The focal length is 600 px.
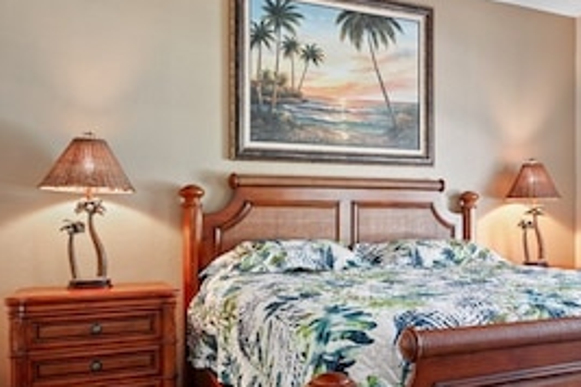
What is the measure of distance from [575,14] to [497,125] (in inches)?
47.8

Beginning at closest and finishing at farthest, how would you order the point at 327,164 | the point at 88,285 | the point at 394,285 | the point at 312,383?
the point at 312,383 → the point at 394,285 → the point at 88,285 → the point at 327,164

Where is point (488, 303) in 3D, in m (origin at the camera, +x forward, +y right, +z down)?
(2.00, 0.69, 0.38)

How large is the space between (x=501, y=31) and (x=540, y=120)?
77cm

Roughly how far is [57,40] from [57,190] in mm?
855

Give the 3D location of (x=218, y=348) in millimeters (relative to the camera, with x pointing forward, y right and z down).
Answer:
(2924, -315, 736)

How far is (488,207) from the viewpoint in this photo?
14.4 ft

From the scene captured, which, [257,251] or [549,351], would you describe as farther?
[257,251]

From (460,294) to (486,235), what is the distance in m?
2.28

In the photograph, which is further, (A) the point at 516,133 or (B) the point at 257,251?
(A) the point at 516,133

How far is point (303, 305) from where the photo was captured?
2180 mm

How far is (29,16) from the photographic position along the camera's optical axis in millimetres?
3515

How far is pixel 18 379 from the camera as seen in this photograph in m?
2.90

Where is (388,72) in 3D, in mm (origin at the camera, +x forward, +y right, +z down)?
(4128, 698, -831)

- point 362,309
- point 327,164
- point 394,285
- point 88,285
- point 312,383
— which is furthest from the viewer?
point 327,164

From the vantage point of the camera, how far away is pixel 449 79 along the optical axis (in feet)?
14.2

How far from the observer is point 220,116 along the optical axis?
3812 millimetres

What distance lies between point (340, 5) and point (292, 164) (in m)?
1.11

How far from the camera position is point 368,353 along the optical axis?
67.0 inches

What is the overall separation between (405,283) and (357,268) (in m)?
0.77

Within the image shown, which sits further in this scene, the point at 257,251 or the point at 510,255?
the point at 510,255

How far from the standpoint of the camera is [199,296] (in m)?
3.45

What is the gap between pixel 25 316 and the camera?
2.91 m
